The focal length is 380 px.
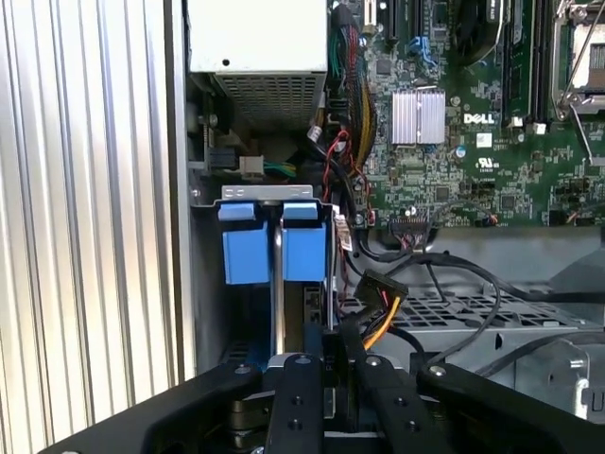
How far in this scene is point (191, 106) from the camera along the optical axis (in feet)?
0.585

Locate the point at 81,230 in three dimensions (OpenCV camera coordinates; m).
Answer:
(-0.206, -0.001, 0.344)

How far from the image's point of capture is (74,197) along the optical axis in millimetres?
341

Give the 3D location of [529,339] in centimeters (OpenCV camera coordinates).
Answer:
(15.2, 7.2, 24.8)

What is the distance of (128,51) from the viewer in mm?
333

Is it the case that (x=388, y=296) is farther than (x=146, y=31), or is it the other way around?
(x=146, y=31)

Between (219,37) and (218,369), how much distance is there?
0.461 ft

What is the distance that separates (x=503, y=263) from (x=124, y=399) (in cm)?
38.3

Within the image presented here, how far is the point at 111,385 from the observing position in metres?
0.359

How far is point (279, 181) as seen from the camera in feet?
0.835

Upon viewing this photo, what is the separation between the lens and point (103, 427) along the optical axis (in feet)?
0.265

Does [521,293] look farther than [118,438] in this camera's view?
Yes

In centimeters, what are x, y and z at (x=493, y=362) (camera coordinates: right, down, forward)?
(12.7, 8.7, 24.7)

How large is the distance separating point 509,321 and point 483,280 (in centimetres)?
8.2

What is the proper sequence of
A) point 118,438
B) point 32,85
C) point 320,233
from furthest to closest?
point 32,85 > point 320,233 > point 118,438

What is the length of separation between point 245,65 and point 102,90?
233mm

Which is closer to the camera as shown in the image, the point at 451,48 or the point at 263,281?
the point at 263,281

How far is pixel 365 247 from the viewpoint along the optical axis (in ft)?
1.072

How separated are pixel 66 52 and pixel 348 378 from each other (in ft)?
1.222

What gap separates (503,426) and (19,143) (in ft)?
1.353

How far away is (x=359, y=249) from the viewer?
33.0cm

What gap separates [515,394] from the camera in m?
0.091

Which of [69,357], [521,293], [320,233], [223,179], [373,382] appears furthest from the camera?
[69,357]
